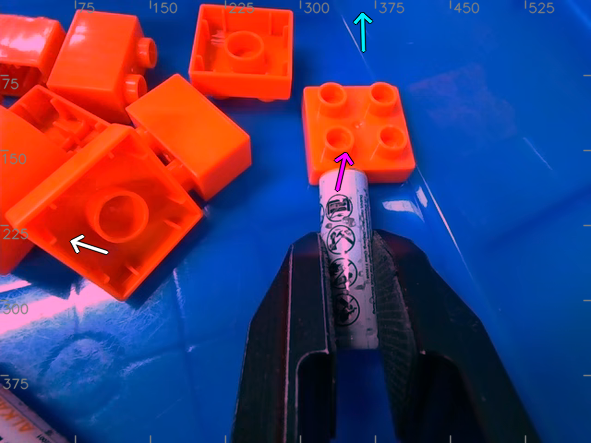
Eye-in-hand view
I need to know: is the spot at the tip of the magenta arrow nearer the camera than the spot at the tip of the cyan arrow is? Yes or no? Yes
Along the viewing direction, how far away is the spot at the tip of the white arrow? 8.8cm
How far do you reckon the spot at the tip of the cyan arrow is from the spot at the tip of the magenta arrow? 6.5cm
